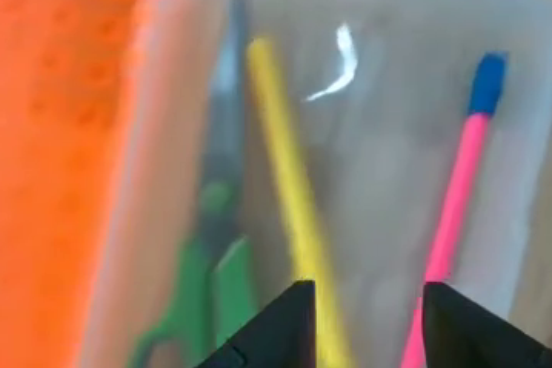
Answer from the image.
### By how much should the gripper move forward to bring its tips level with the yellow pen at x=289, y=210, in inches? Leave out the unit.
3.1

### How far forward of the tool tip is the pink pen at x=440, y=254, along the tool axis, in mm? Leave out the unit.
81

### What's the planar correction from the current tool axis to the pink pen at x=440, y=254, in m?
right 0.032, then down 0.023

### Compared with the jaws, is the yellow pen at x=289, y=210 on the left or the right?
left

